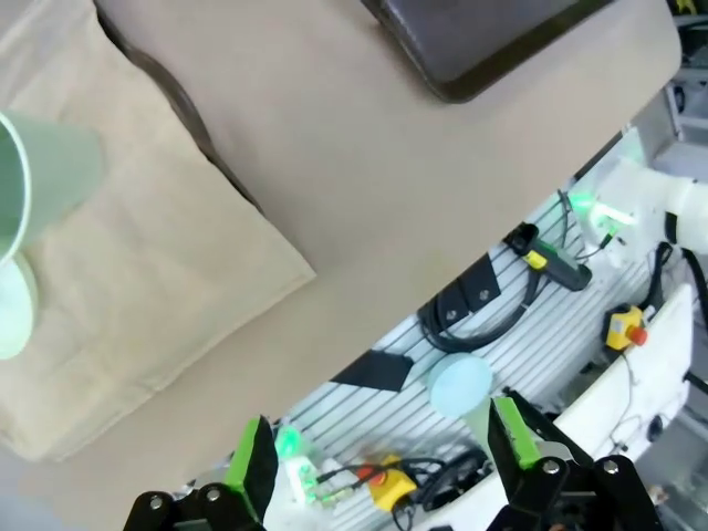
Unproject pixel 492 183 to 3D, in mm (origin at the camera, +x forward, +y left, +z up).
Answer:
(442, -170, 106)

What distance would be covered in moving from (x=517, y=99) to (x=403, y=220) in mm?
208

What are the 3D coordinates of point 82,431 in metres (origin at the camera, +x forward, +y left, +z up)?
(0.343, 0.285, -0.170)

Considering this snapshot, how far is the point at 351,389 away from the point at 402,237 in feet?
1.083

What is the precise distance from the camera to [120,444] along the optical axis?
1.211ft

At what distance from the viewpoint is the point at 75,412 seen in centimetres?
33.4

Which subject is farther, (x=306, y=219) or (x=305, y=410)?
(x=305, y=410)

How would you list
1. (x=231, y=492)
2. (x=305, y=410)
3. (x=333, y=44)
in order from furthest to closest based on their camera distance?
(x=305, y=410)
(x=333, y=44)
(x=231, y=492)

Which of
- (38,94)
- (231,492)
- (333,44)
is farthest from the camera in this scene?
(333,44)

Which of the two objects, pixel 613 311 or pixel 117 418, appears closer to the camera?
pixel 117 418

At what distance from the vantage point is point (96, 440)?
35.5 cm

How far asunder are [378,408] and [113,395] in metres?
0.452

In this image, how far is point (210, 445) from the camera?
417mm

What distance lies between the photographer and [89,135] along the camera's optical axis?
25.0cm

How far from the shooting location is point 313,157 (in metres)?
0.349

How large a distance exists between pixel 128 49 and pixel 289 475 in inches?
24.82

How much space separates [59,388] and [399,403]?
53.7 cm

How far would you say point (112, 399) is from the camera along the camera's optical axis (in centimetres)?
34.7

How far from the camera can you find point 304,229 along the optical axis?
370mm

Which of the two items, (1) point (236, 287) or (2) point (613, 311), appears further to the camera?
(2) point (613, 311)

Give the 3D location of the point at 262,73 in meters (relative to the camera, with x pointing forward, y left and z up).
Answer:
(0.304, 0.071, 0.168)

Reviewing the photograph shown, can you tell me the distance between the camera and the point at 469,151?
1.358 ft

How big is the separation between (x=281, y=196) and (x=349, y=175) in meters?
0.067
